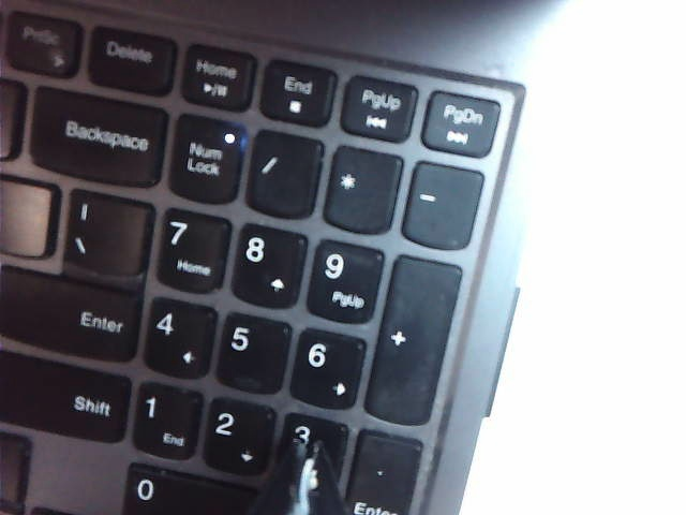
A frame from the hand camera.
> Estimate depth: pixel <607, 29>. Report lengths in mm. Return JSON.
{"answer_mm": 110}
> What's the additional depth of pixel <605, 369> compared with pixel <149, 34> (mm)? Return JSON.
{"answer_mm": 26}
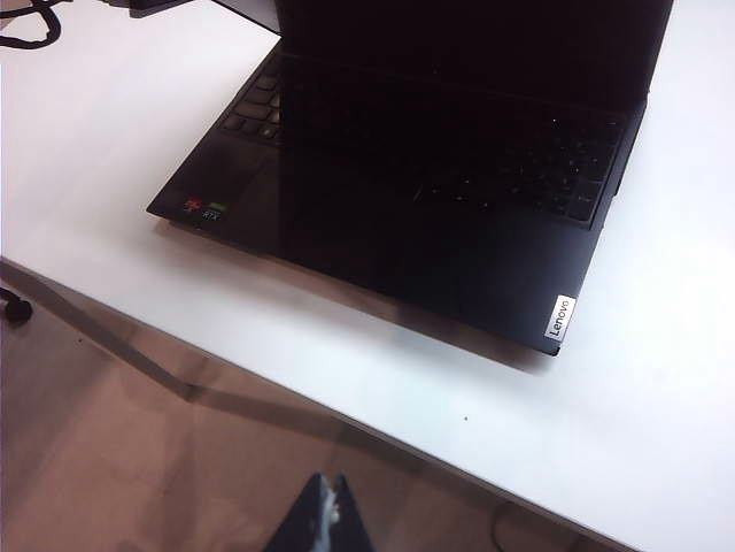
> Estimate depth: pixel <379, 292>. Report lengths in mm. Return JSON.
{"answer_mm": 373}
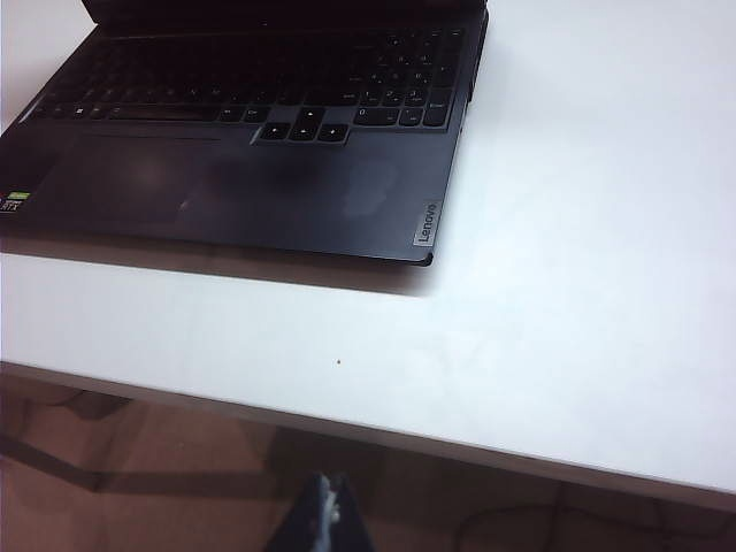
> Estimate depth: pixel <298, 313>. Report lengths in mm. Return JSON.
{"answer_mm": 290}
